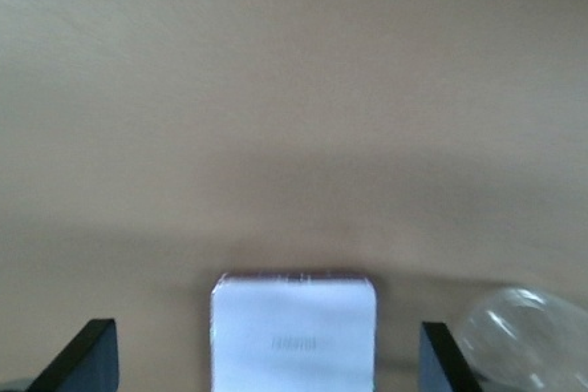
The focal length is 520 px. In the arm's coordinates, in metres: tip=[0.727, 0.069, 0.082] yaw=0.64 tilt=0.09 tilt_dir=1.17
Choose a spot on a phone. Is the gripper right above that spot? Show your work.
Phone: pixel (295, 378)
Going straight down, the gripper lands at: (269, 258)
Gap right in the picture: about 0.011 m
Gap up in the picture: about -0.053 m
Picture right, in the arm's axes = (cos(yaw), sin(yaw)) = (cos(0.64), sin(0.64)) = (0.802, 0.597)
Picture up, in the arm's axes = (-sin(yaw), cos(yaw)) = (-0.597, 0.802)
Move = gap right * picture right + gap up * picture up = 0.011 * (0.802, 0.597) + (-0.053) * (-0.597, 0.802) = (0.040, -0.036) m
Target = tip + move = (0.727, 0.069) + (0.040, -0.036) = (0.767, 0.033) m
Length of the move = sqrt(0.040^2 + (-0.036)^2) = 0.054 m
Lined up (within 0.02 m)? 0.054 >= 0.02, so no
